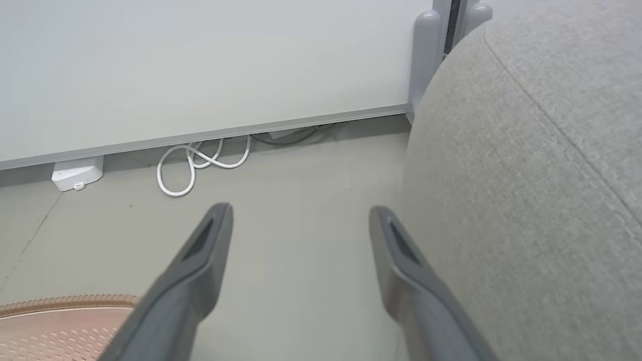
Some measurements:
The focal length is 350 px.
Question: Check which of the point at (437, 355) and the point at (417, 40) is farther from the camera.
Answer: The point at (417, 40)

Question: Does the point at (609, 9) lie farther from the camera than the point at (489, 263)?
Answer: Yes

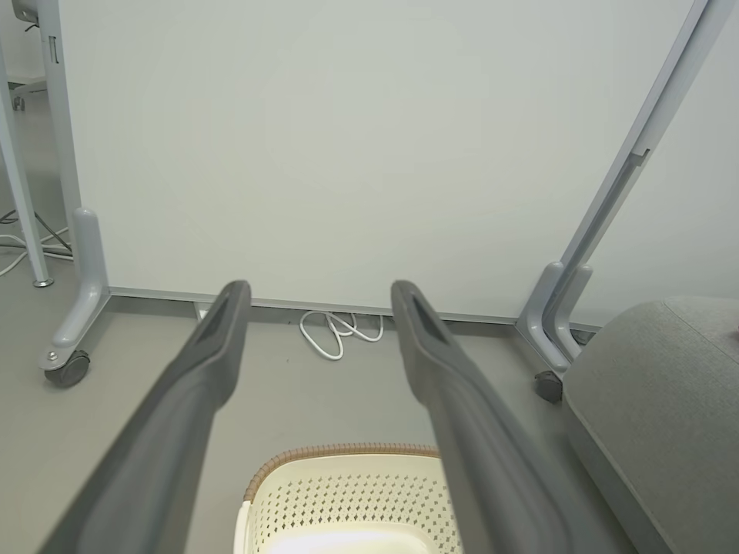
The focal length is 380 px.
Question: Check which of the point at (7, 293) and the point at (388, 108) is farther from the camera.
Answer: The point at (7, 293)

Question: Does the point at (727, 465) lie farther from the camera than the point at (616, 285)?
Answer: No

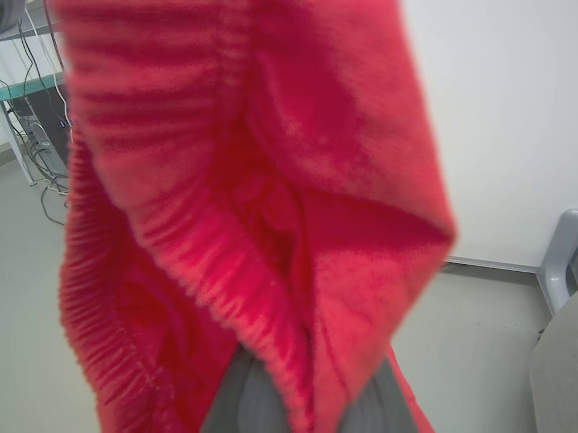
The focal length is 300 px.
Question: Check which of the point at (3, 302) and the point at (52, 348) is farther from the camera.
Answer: The point at (3, 302)

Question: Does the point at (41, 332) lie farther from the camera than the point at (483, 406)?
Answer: Yes

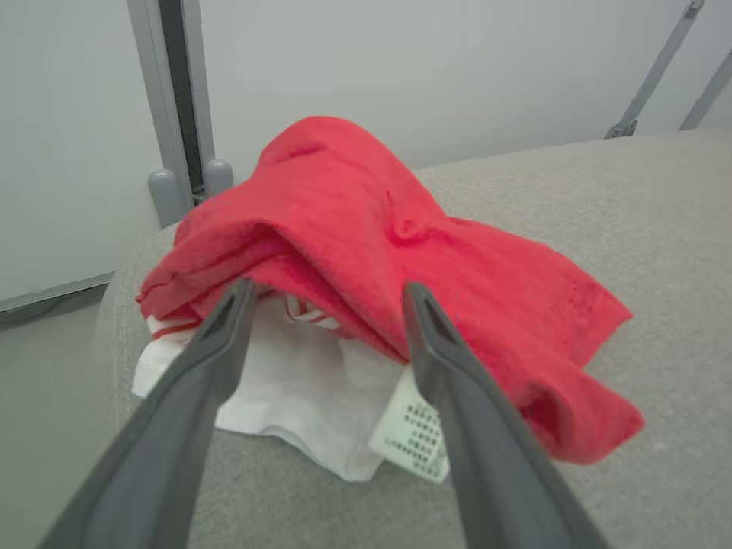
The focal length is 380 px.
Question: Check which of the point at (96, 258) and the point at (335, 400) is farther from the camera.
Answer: The point at (96, 258)

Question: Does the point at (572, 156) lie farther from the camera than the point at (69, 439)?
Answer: No

